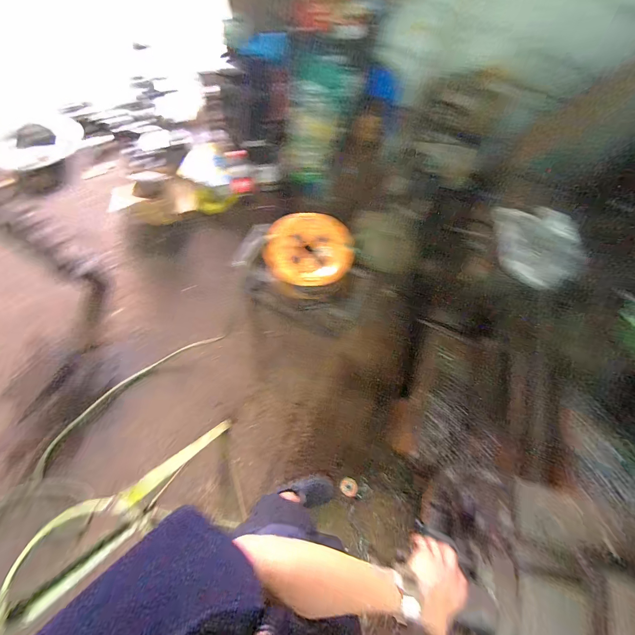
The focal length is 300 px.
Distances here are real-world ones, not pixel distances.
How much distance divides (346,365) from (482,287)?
2.219 ft

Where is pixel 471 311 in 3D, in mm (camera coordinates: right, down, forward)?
(572, -23, 1110)

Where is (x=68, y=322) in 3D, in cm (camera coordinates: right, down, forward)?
(-119.1, 2.2, 143.2)

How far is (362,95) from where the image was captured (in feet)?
4.94

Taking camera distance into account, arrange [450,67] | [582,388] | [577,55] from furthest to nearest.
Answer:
[450,67] → [577,55] → [582,388]

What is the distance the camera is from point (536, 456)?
0.81 meters

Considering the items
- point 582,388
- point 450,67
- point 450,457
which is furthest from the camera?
point 450,67

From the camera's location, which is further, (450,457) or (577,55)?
(577,55)

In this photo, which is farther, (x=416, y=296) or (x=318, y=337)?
(x=318, y=337)

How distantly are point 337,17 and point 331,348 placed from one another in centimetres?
149.7

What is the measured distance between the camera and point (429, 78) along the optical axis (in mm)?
1442

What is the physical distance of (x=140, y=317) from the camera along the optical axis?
149.4 cm

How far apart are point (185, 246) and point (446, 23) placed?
1.58 m

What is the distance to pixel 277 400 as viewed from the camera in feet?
4.83

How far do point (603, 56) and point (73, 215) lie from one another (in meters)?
2.11

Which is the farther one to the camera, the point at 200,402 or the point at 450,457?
the point at 200,402

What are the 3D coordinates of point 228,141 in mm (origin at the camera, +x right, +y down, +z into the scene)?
(-482, -957, 1632)

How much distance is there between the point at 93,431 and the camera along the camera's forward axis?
4.144 feet

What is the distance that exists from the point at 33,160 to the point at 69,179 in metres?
0.22

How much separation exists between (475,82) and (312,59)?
2.487ft

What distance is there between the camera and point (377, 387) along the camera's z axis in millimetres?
1401

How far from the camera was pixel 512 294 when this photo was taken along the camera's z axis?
1.00 meters

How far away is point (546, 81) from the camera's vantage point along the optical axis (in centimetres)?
122.4
